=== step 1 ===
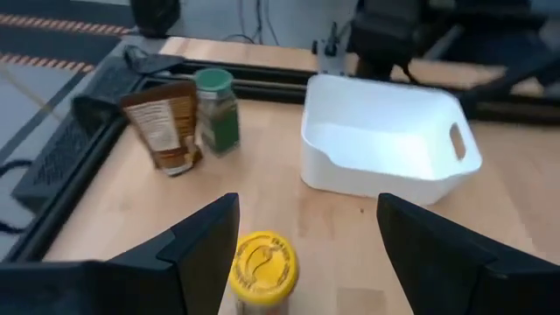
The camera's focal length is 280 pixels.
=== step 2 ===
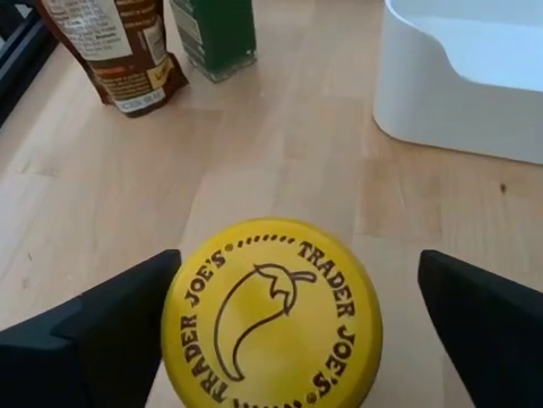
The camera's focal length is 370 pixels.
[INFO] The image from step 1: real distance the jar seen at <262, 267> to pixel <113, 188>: 0.251 m
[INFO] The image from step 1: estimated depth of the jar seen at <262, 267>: 0.184 m
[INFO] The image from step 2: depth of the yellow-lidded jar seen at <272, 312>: 0.074 m
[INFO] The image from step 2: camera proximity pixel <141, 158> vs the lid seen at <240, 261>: The lid seen at <240, 261>
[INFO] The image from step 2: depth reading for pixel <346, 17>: 0.290 m
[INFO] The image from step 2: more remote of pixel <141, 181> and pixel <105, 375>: Pixel <141, 181>
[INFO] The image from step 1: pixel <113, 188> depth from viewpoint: 0.342 m
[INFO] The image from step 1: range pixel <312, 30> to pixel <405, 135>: 2.130 m
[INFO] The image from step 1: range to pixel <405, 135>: 0.417 m
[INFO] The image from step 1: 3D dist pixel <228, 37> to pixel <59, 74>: 1.174 m
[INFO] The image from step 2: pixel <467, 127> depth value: 0.201 m
